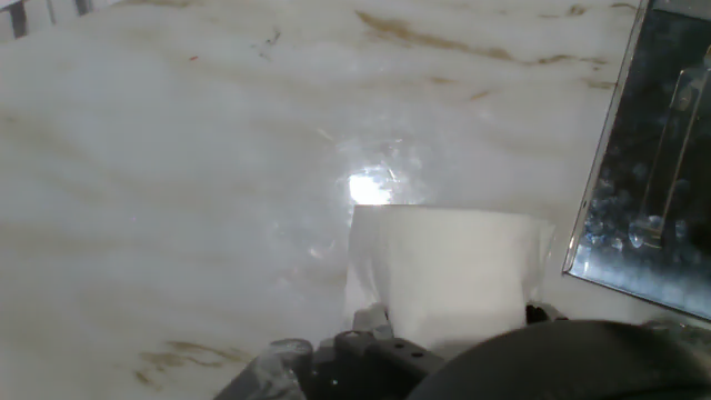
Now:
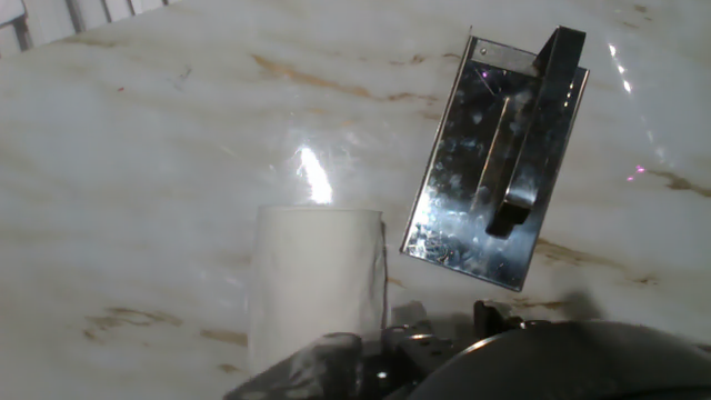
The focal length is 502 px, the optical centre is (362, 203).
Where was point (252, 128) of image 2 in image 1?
[356, 105]
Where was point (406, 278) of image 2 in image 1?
[569, 307]
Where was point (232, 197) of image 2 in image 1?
[329, 194]
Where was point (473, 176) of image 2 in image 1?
[666, 164]
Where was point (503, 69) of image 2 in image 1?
[702, 20]
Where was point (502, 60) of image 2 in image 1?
[699, 9]
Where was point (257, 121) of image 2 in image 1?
[361, 96]
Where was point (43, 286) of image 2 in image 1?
[87, 307]
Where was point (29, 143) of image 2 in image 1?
[79, 127]
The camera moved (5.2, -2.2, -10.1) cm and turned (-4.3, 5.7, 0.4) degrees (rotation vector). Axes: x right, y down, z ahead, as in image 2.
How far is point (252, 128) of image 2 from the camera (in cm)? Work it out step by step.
In image 1: (356, 105)
Lens distortion: small
Without the rotation = (356, 105) rotated by (4.3, -5.7, -0.4) degrees = (304, 65)
Parallax in y = 65 - 128 = -63 px
Pixels from centre = 65 - 203 = -138 px
Depth = (focal length · move down - pixels from centre · move ahead) / parallax = (502 · (-2.2) - (-138) · (-10.1)) / (-63) = (-1104.4 - 1393.8) / (-63) = -2498.2 / (-63) = 39.7 cm
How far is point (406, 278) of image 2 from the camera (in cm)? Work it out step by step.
In image 1: (569, 307)
Lens distortion: small
Without the rotation = (569, 307) rotated by (4.3, -5.7, -0.4) degrees = (511, 264)
Parallax in x = 511 - 406 = 105 px
Pixels from centre = 511 - 362 = 149 px
Depth = (focal length · move right - pixels from centre · move ahead) / parallax = (502 · 5.2 - 149 · (-10.1)) / 105 = (2610.4 - (-1504.9)) / 105 = 4115.3 / 105 = 39.2 cm
